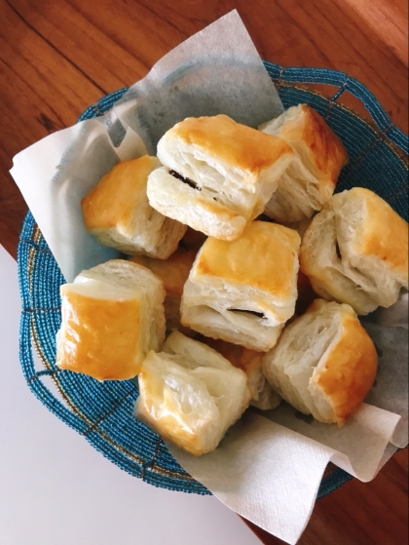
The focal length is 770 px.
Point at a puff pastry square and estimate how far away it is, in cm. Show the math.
Position in the image: (215, 174)
Opposite edges: (147, 191), (291, 154)
Size in the image = sqrt((291 - 147)^2 + (191 - 154)^2) = 149 px
Real size ≈ 5.6 cm
Depth = focal length * real size / size in the image = 770 * 5.6 / 149 = 28.9 cm
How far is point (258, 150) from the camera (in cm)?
28.4
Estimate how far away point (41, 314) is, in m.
0.303
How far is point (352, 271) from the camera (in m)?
0.314
